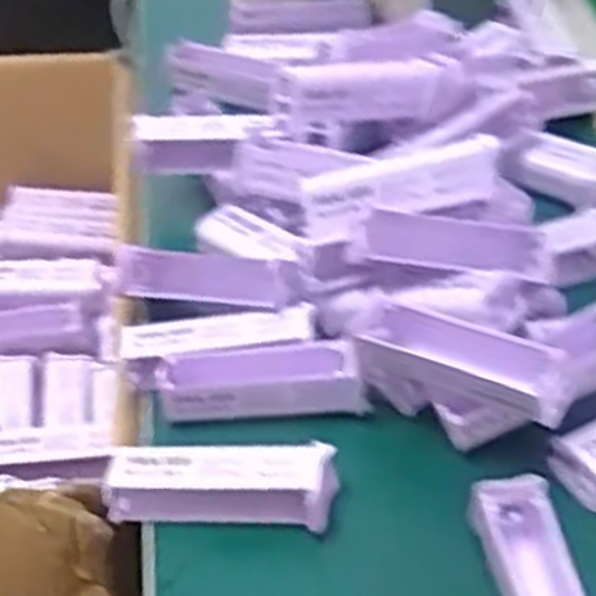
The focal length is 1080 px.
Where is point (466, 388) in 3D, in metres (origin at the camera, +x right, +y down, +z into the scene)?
(0.075, 0.041, 0.488)

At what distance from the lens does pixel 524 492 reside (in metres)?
0.457

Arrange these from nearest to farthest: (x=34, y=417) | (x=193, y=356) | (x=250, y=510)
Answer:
(x=250, y=510) < (x=193, y=356) < (x=34, y=417)

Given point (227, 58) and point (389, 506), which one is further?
point (227, 58)

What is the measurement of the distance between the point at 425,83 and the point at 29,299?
1.024 feet

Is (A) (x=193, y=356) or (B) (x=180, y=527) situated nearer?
(B) (x=180, y=527)

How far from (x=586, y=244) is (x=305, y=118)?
0.564 ft

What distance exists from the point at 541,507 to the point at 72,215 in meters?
0.503

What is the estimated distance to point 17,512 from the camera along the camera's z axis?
506 millimetres

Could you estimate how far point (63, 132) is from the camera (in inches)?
34.85

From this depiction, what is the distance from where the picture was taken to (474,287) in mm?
524

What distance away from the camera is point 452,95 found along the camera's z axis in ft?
2.249

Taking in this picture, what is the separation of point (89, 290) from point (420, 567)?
1.244 ft

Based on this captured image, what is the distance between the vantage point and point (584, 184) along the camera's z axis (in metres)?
0.649

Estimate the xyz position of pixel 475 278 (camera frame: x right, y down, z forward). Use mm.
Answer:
(85, -9, 528)

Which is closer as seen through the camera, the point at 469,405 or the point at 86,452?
the point at 469,405

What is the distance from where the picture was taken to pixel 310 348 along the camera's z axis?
54.3cm

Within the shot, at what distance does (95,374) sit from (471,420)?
12.76 inches

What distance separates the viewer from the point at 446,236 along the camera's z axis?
0.557 metres

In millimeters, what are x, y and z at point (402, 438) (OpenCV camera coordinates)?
(51, 69, 531)

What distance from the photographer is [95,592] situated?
0.532m

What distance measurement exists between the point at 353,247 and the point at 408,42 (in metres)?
0.218

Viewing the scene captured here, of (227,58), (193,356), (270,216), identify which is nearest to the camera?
(193,356)
